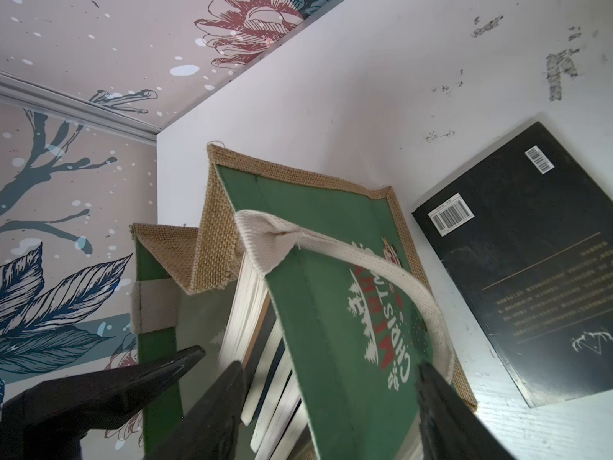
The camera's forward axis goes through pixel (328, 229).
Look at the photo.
Q: what's the x/y/z offset of the barcode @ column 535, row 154 from the fingertips in inches? camera axes: x right, y up, z backward
A: (7.7, 4.6, -6.0)
Q: Work out the vector from the gripper's fingertips to the book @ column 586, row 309, giving x, y, z in inches along the camera axes x right, y up, z backward.
A: (8.7, -0.6, -5.0)
